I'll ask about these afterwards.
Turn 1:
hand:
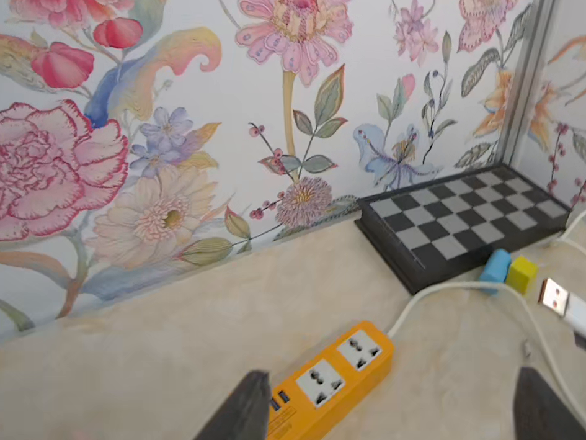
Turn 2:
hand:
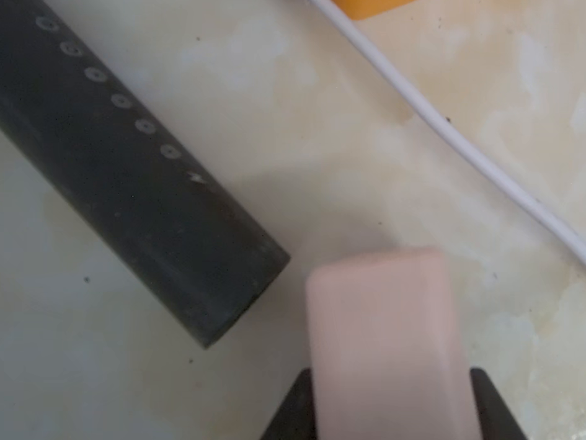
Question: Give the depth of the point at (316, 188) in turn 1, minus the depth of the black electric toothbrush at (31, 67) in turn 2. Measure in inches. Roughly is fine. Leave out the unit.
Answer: 21

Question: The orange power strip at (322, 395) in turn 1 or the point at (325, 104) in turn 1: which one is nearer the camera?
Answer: orange power strip at (322, 395) in turn 1

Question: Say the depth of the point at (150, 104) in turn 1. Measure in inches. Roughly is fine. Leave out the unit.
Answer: 18

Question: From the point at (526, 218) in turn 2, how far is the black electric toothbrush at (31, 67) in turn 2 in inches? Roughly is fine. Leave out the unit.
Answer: 5

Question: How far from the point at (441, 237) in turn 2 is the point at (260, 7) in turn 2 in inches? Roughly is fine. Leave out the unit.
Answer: 3

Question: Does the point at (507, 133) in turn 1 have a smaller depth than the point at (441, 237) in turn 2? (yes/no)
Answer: No

